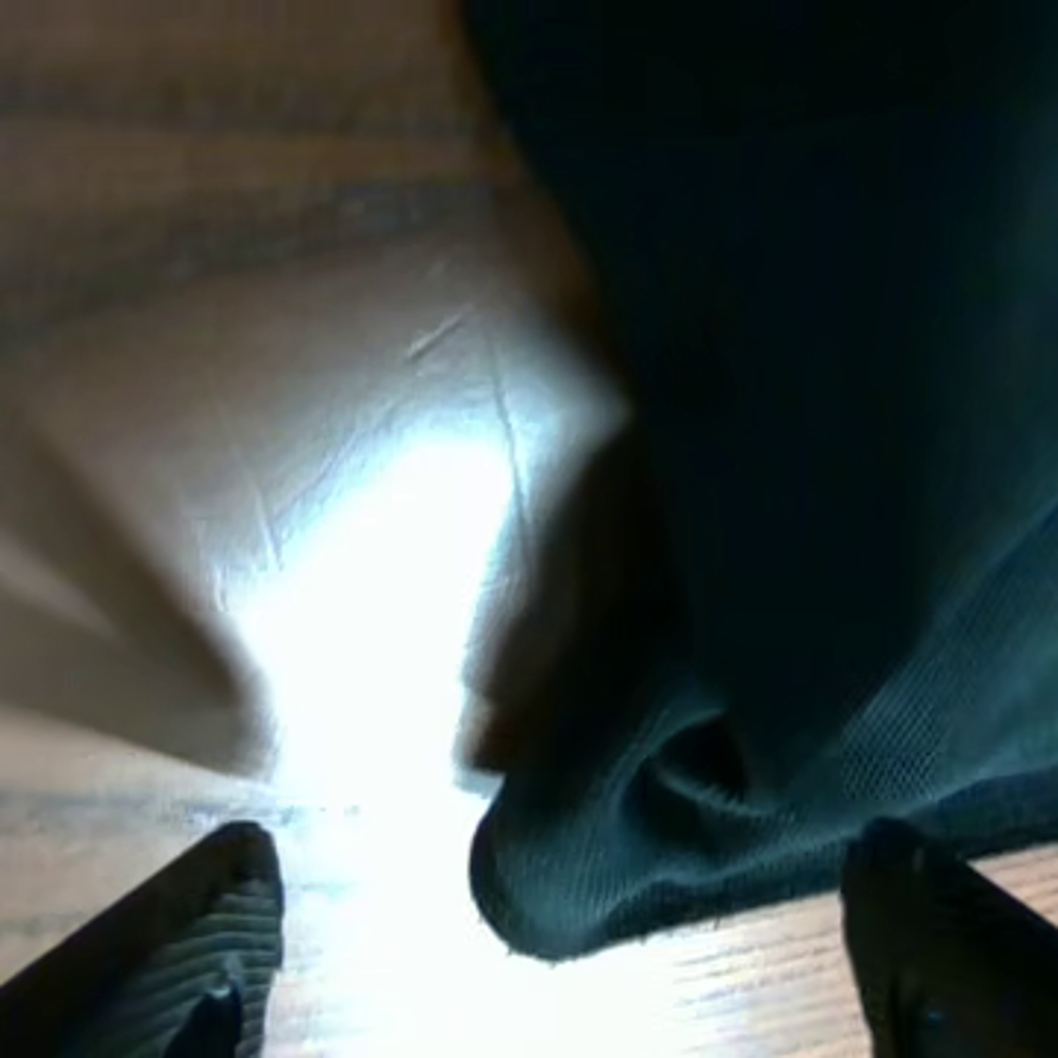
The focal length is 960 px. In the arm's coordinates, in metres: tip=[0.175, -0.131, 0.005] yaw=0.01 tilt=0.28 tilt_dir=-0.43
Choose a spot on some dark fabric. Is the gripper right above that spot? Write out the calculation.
Dark fabric: at (1038, 254)
Spot straight below the gripper: (532, 776)
Error right in the image ≈ 0.046 m
Error up in the image ≈ 0.056 m
Image right, in the arm's axes = (cos(yaw), sin(yaw)) = (cos(0.01), sin(0.01)) = (1.000, 0.010)
Image up, in the arm's axes = (-sin(yaw), cos(yaw)) = (-0.010, 1.000)
Move = error right · image right + error up · image up = 0.046 · (1.000, 0.010) + 0.056 · (-0.010, 1.000) = (0.045, 0.056) m
New position = tip + move = (0.175, -0.131) + (0.045, 0.056) = (0.220, -0.075) m
Length of the move = √(0.045² + 0.056²) = 0.072 m
Lined up (within 0.02 m)? 0.072 ≥ 0.02, so no
